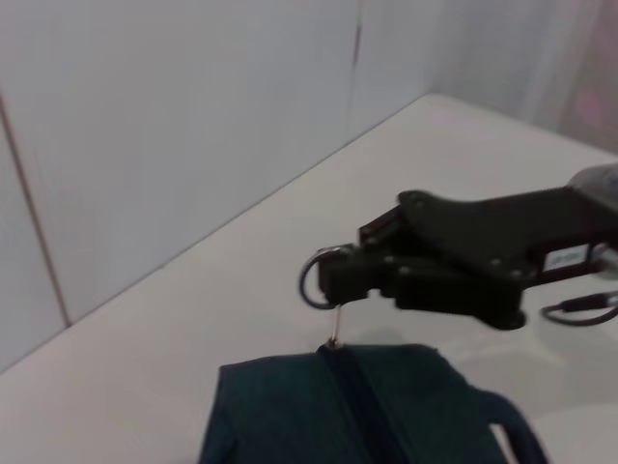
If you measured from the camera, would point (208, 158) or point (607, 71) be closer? Point (208, 158) is nearer.
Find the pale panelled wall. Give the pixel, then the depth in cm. (146, 145), 45.2 centimetres
